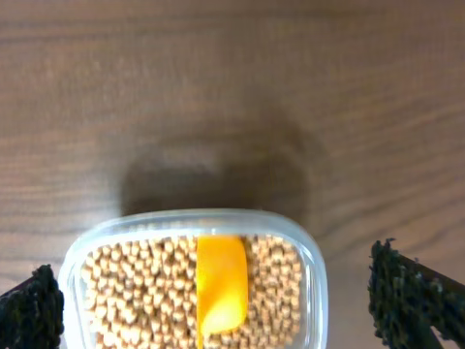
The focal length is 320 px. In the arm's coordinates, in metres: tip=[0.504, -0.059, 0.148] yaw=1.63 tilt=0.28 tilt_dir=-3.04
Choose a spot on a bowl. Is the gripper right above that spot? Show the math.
Bowl: pixel (162, 224)
Spot straight below the gripper: (206, 210)
Offset right in the picture ≈ -0.024 m
Offset up in the picture ≈ -0.008 m
Picture right, in the arm's axes = (cos(yaw), sin(yaw)) = (cos(1.63), sin(1.63)) = (-0.059, 0.998)
Picture up, in the arm's axes = (-sin(yaw), cos(yaw)) = (-0.998, -0.059)
Move = offset right · picture right + offset up · picture up = -0.024 · (-0.059, 0.998) + (-0.008) · (-0.998, -0.059) = (0.009, -0.023) m
Goal = tip + move = (0.504, -0.059) + (0.009, -0.023) = (0.513, -0.082) m
Distance to move = √(0.009² + (-0.023)²) = 0.025 m
Lined up (within 0.02 m)? 0.025 ≥ 0.02, so no
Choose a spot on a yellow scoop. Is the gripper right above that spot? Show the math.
Yellow scoop: pixel (222, 262)
Spot straight below the gripper: (206, 210)
Offset right in the picture ≈ 0.010 m
Offset up in the picture ≈ -0.032 m
Picture right, in the arm's axes = (cos(yaw), sin(yaw)) = (cos(1.63), sin(1.63)) = (-0.059, 0.998)
Picture up, in the arm's axes = (-sin(yaw), cos(yaw)) = (-0.998, -0.059)
Move = offset right · picture right + offset up · picture up = 0.010 · (-0.059, 0.998) + (-0.032) · (-0.998, -0.059) = (0.031, 0.012) m
Goal = tip + move = (0.504, -0.059) + (0.031, 0.012) = (0.535, -0.047) m
Distance to move = √(0.031² + 0.012²) = 0.033 m
Lined up (within 0.02 m)? 0.033 ≥ 0.02, so no
